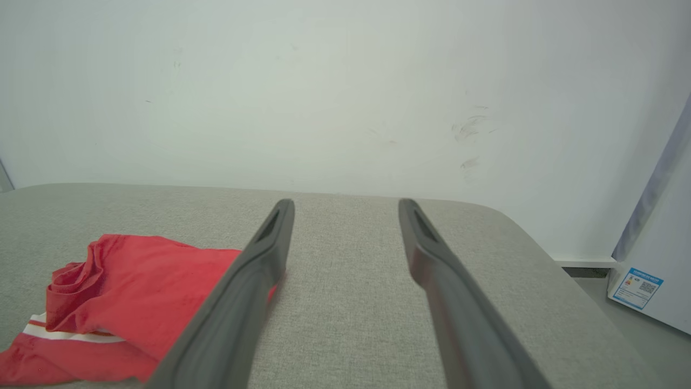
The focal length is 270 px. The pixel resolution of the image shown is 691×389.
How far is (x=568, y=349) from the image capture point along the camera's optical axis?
24.1 cm

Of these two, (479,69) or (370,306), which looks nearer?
(370,306)

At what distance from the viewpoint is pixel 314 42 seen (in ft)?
1.993

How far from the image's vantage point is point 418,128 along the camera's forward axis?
680 mm

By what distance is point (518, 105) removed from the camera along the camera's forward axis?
647mm

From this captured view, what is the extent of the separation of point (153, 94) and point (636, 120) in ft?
4.114

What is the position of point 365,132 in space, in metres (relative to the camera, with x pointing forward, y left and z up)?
(0.689, -0.051, 0.149)

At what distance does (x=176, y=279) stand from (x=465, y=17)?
2.335 ft

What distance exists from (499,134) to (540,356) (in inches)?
22.66

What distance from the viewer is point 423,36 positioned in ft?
1.956

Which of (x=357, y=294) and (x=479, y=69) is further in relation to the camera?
(x=479, y=69)

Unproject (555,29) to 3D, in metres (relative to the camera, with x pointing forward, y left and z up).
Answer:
(0.577, -0.474, 0.360)

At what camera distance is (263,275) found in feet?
0.250

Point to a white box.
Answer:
(642, 286)

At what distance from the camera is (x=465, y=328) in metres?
0.060

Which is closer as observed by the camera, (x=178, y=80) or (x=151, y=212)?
(x=151, y=212)

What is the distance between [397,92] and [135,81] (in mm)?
663

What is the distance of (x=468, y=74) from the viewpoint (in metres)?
0.625
